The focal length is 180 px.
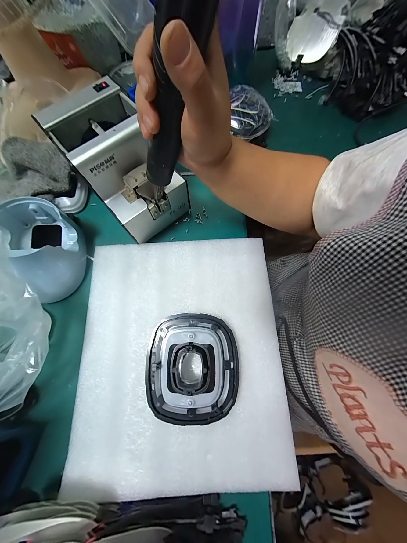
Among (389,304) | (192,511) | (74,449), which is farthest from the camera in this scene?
(74,449)

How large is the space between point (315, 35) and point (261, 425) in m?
0.815

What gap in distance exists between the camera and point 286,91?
1.519 feet

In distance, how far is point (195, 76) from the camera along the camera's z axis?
0.397ft

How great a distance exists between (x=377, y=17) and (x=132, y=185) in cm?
61.0

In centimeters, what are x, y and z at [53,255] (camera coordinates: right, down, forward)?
(-23.5, -2.5, 28.2)

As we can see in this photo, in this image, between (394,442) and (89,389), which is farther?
(89,389)

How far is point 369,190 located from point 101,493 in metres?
0.482

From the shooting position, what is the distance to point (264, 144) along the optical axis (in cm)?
42.0

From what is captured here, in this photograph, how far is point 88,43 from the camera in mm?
423

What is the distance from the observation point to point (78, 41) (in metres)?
0.407

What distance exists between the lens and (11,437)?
0.227 m

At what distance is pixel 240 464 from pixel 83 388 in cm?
24.6

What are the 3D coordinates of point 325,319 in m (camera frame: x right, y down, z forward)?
(0.141, 0.055, 0.207)

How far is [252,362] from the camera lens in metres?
0.273

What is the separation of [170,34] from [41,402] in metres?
0.445

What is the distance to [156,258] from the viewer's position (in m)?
0.323

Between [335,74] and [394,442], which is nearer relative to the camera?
[394,442]

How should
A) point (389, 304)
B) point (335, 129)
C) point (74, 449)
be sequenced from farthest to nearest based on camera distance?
point (335, 129) > point (74, 449) > point (389, 304)

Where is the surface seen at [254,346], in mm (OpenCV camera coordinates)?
(79, 116, 279)

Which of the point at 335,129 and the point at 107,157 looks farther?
the point at 335,129

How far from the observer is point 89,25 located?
408 millimetres

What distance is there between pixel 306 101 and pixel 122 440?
785 millimetres
